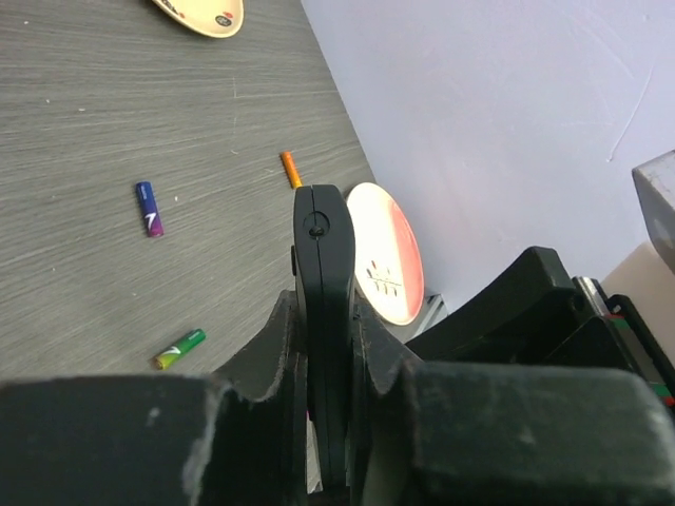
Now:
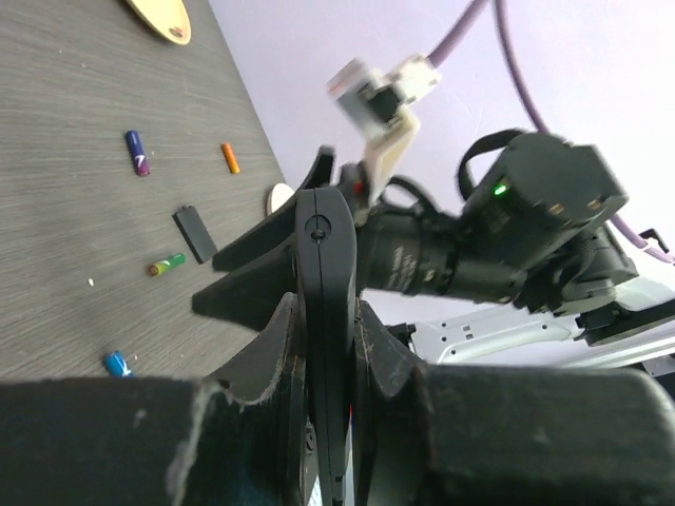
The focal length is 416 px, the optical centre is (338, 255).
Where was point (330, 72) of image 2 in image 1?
[429, 31]
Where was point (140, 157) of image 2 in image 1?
[151, 216]
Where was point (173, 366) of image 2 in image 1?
hidden
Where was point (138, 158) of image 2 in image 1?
[148, 217]
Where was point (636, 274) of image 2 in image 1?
out of view
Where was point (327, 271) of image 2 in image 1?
moved
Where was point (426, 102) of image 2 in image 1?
[561, 63]
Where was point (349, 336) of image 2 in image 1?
on the gripper
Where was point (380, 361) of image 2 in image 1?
on the gripper
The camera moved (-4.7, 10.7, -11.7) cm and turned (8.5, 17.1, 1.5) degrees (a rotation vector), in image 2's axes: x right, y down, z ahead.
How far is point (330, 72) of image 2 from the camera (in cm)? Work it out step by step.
Same point in image 1: (429, 31)
Lens distortion: small
Corrected for the turn = (429, 31) rotated by (-8.5, -17.1, -1.5) degrees = (297, 108)
Disparity in y = 108 - 72 = 36 px
Pixels from centre = 108 - 255 = -147 px
Depth = (focal length * move down - pixels from centre * move ahead) / disparity = (416 * 10.7 - (-147) * (-11.7)) / 36 = (4451.2 - 1719.9) / 36 = 2731.3 / 36 = 75.9 cm
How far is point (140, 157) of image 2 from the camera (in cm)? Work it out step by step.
Same point in image 1: (151, 216)
Lens distortion: small
Corrected for the turn = (151, 216) rotated by (-8.5, -17.1, -1.5) degrees = (-27, 284)
Disparity in x = -27 - 140 = -167 px
Pixels from centre = -27 - 338 = -365 px
Depth = (focal length * move right - pixels from centre * move ahead) / disparity = (416 * (-4.7) - (-365) * (-11.7)) / (-167) = (-1955.2 - 4270.5) / (-167) = -6225.7 / (-167) = 37.3 cm
